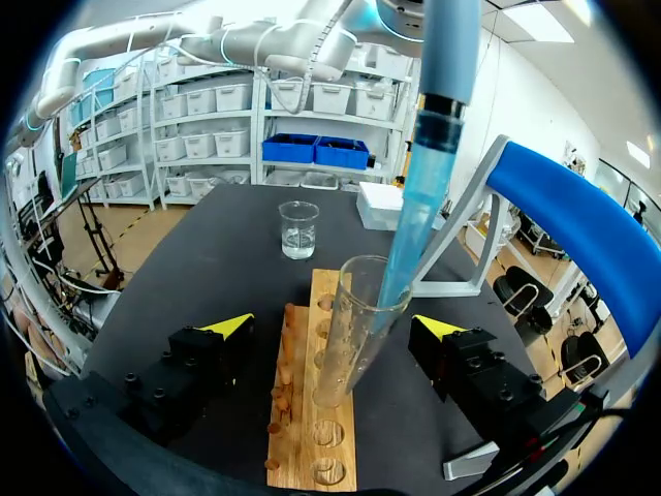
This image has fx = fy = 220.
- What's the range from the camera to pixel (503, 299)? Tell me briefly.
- Estimated at 0.9 meters.
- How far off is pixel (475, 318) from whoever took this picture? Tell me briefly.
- Somewhere near 0.3 meters.
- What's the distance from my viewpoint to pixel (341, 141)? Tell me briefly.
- That's 2.0 meters.
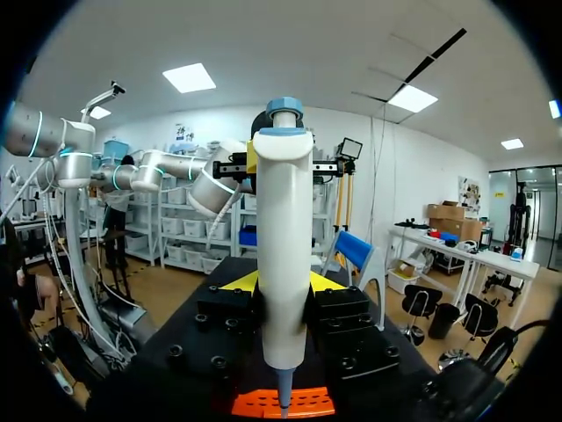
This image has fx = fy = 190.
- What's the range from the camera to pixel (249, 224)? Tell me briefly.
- Estimated at 2.7 meters.
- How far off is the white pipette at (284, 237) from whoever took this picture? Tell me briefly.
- Somewhere near 0.1 meters.
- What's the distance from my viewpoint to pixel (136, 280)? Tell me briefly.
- That's 1.7 meters.
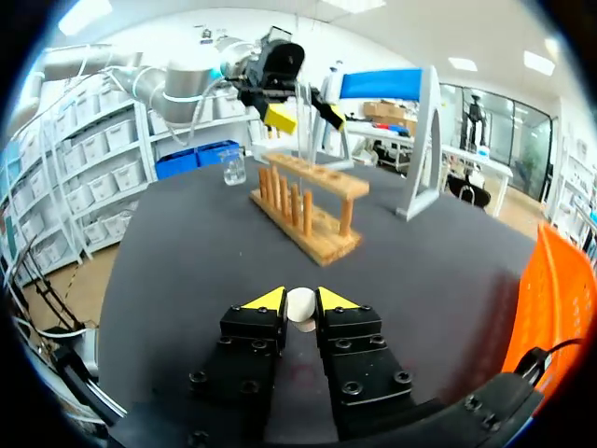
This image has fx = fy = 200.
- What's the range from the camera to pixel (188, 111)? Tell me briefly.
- Estimated at 0.3 meters.
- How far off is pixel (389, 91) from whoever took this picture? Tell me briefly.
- Somewhere near 0.3 meters.
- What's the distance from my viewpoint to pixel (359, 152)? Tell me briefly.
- That's 3.2 meters.
